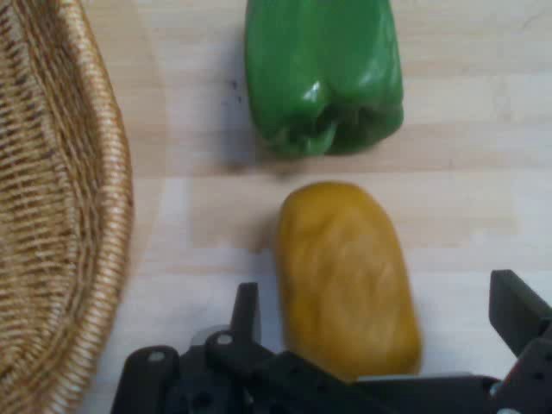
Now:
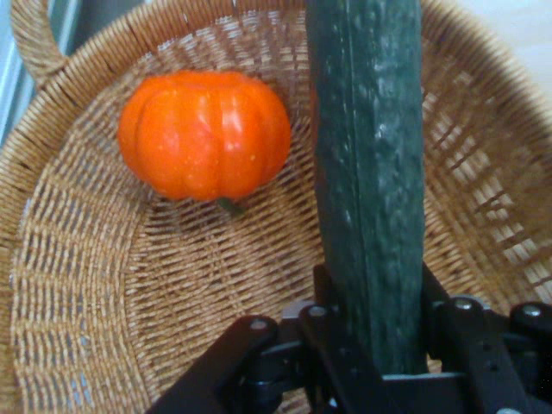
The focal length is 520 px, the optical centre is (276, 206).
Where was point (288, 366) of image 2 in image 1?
moved
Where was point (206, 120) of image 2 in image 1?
out of view
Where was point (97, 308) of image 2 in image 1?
out of view
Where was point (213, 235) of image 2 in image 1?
out of view
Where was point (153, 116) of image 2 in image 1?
out of view
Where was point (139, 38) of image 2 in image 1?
out of view
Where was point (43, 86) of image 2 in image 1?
out of view
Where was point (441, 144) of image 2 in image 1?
out of view
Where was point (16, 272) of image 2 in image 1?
out of view
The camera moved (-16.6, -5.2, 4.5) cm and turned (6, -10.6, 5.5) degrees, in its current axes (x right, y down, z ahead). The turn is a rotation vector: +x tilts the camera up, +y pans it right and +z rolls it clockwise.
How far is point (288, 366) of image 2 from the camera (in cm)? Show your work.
Same point in image 1: it moved, so can't triangulate
Depth: about 13.3 cm
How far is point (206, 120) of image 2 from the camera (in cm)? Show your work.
Same point in image 1: out of view, so can't triangulate
Depth: about 22.8 cm
